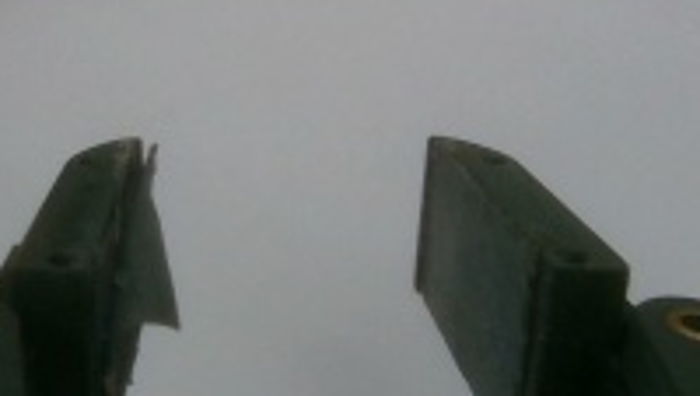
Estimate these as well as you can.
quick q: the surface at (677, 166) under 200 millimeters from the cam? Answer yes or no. no
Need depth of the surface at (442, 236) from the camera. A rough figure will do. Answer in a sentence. Looking through the camera, the surface at (442, 236) is about 99 millimeters away.
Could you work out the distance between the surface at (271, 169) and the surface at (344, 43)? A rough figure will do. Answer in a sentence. The surface at (271, 169) and the surface at (344, 43) sit about 87 millimeters from each other.
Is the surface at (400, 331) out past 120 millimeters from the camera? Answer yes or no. yes
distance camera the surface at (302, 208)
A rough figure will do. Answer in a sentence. The camera is separated from the surface at (302, 208) by 279 millimeters.
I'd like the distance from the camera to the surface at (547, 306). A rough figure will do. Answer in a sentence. The depth of the surface at (547, 306) is 76 millimeters.
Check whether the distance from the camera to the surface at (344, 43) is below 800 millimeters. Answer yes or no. yes
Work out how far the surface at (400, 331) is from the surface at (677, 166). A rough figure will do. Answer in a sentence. The direct distance between the surface at (400, 331) and the surface at (677, 166) works out to 126 millimeters.
